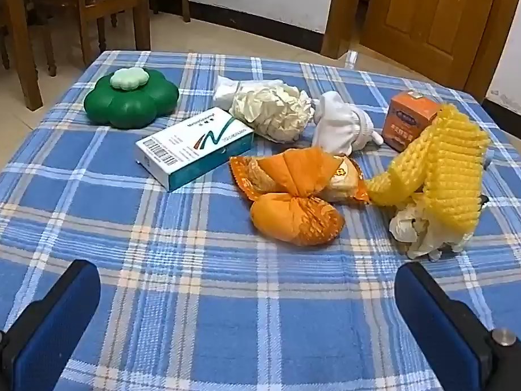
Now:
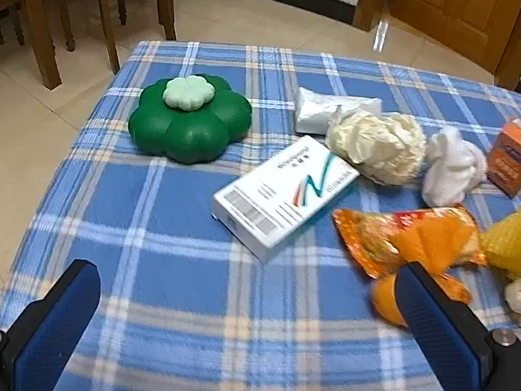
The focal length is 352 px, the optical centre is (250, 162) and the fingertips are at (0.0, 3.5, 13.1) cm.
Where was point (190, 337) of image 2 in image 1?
[104, 238]
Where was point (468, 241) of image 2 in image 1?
[339, 173]
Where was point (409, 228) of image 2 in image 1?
[275, 156]
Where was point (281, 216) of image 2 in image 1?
[183, 155]
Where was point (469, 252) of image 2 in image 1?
[346, 187]
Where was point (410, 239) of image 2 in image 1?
[278, 164]
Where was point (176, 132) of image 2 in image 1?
[116, 105]
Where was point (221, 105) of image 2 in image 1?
[154, 88]
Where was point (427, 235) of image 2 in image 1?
[292, 161]
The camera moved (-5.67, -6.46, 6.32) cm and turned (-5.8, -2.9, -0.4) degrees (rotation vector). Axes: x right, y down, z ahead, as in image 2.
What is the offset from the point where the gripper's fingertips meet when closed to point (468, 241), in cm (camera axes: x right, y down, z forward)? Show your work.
In image 1: (339, 173)
Lens distortion: too large to triangulate
Depth: about 19.2 cm
Right of the camera: about 14.2 cm
Down from the camera: about 5.1 cm
Offset = (right, down, depth) - fingertips = (14.2, 5.1, 19.2) - (0.0, 3.5, 13.1) = (14.2, 1.6, 6.1) cm
Would the fingertips close on that exact spot? no
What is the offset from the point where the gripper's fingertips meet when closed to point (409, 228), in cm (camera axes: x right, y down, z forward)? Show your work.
In image 1: (275, 156)
Lens distortion: too large to triangulate
Depth: about 17.5 cm
Right of the camera: about 8.6 cm
Down from the camera: about 3.6 cm
Offset = (right, down, depth) - fingertips = (8.6, 3.6, 17.5) - (0.0, 3.5, 13.1) = (8.6, 0.1, 4.4) cm
Would the fingertips close on that exact spot? no
